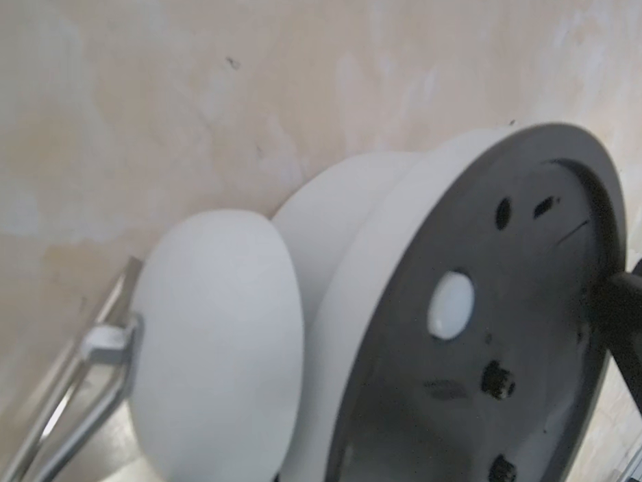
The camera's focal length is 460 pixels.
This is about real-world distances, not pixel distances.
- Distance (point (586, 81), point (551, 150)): 0.137 m
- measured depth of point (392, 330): 0.076 m
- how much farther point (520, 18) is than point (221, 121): 0.064 m
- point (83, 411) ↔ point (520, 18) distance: 0.171 m
